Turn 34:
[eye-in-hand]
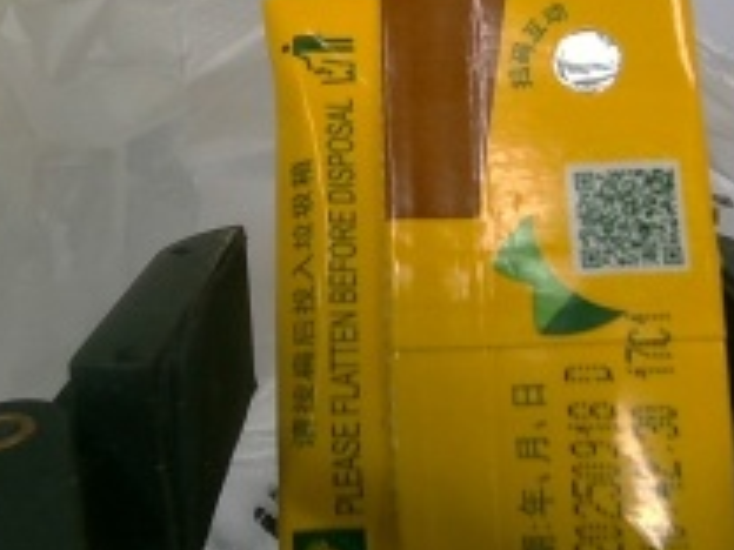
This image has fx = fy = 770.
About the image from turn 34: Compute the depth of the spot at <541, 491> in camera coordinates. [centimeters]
6.1

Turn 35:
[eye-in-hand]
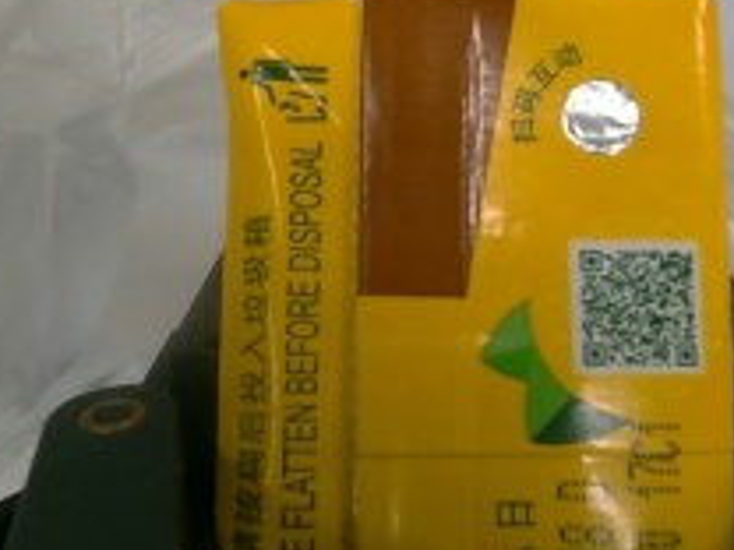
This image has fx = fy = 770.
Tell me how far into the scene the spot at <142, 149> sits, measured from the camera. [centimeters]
16.4

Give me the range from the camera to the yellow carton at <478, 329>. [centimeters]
5.2

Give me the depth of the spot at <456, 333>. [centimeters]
5.2

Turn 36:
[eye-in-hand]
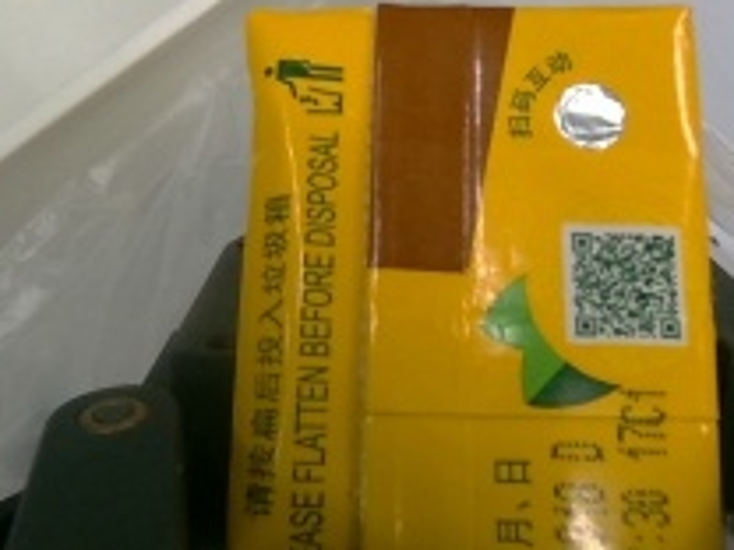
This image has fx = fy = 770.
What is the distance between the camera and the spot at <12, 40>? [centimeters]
23.9

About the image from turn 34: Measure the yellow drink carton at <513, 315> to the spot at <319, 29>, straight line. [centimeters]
3.2

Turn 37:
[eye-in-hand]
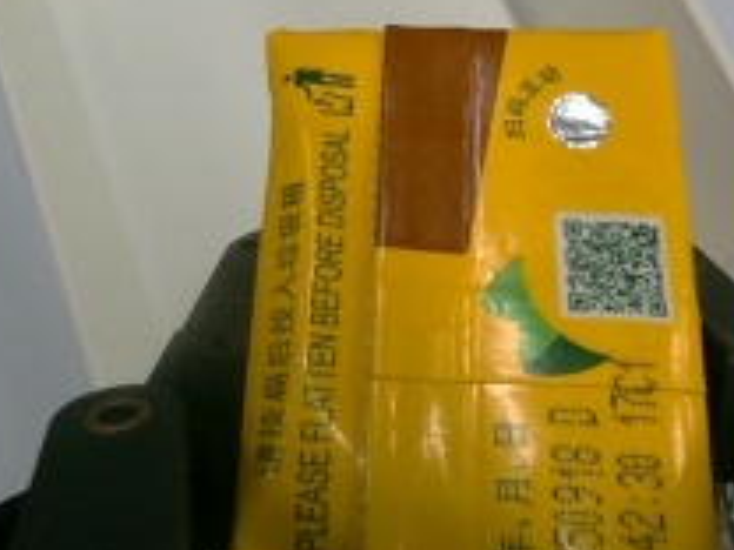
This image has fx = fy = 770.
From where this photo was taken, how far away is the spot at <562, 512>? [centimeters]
6.7

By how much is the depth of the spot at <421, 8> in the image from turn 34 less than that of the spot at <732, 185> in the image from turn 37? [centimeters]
14.9

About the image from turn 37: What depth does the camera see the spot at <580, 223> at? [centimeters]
7.6

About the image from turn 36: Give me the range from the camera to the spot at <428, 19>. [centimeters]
8.0

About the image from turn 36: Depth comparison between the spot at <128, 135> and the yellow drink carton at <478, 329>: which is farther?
spot at <128, 135>

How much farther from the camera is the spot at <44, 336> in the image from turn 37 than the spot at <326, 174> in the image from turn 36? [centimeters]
19.8

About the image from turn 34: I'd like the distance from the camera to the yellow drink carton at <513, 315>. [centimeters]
6.4

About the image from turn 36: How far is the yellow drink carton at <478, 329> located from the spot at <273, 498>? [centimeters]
2.5

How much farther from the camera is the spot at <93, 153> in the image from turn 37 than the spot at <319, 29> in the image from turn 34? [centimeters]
21.8

